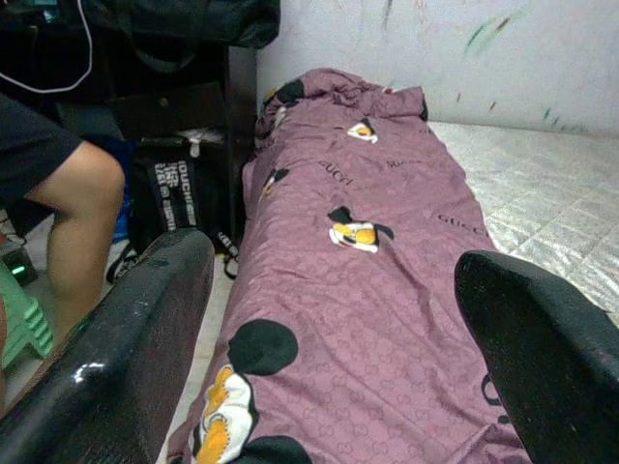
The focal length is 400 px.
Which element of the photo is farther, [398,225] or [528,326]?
[398,225]

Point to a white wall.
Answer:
[435,47]

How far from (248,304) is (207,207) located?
0.659m

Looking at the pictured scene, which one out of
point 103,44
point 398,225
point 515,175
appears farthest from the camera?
point 515,175

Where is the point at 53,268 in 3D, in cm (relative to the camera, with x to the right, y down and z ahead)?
(-52.2, 7.5, 77.7)

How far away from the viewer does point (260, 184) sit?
1.016 metres

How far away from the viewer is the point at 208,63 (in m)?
0.928

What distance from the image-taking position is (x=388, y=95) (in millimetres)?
1223

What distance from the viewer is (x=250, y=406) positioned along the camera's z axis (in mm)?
416

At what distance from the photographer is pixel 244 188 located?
116.9cm

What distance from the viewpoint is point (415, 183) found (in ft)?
2.848

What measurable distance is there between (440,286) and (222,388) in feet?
1.117

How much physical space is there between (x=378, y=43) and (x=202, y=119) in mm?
614

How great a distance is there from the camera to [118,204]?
764mm

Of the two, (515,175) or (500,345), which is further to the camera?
(515,175)

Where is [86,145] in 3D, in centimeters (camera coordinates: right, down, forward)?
(-40.8, -15.3, 69.6)

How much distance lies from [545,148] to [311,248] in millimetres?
935

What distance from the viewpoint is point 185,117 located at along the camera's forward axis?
3.231ft
